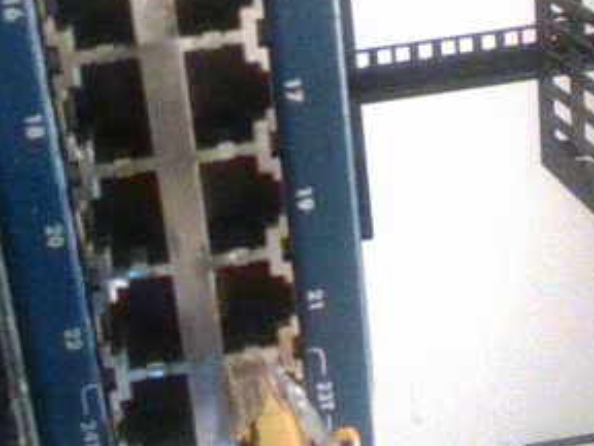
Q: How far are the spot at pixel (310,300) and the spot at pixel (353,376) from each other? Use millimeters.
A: Approximately 13mm
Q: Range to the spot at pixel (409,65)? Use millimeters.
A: Approximately 903mm
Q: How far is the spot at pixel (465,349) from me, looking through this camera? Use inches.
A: Approximately 119.7in
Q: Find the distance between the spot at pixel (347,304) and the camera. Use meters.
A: Approximately 0.166m
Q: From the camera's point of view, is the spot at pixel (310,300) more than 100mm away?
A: Yes
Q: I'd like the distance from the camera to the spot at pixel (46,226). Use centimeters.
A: Approximately 15.5cm
